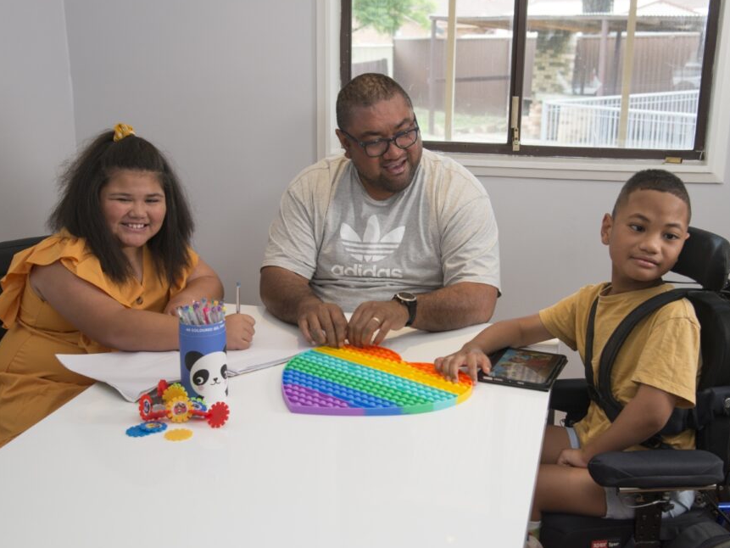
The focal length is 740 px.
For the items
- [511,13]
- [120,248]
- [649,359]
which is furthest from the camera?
[511,13]

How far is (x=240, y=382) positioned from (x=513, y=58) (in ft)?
5.41

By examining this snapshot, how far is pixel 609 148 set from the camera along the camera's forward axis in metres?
2.51

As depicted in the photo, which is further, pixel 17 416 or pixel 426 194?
pixel 426 194

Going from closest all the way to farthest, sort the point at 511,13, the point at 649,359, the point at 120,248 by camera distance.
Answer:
the point at 649,359
the point at 120,248
the point at 511,13

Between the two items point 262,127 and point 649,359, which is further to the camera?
point 262,127

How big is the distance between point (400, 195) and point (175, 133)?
3.90 feet

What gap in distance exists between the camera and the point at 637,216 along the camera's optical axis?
149 centimetres

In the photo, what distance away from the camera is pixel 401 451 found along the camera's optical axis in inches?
44.3

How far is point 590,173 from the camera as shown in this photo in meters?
2.46

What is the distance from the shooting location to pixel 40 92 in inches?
107

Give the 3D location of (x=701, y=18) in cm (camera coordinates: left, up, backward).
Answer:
(-109, 83, -237)

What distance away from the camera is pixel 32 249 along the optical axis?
168cm

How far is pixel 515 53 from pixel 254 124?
0.96 m

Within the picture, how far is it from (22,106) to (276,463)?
81.2 inches

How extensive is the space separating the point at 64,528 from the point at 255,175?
77.0 inches

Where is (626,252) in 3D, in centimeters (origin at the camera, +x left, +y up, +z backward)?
(-53, 4, -149)

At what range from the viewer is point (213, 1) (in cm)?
267

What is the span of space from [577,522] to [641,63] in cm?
169

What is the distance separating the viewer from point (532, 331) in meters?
1.63

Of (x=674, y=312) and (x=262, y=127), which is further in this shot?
(x=262, y=127)

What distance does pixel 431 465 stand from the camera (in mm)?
1086

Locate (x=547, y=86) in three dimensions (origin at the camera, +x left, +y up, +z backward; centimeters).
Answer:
(-63, 65, -254)
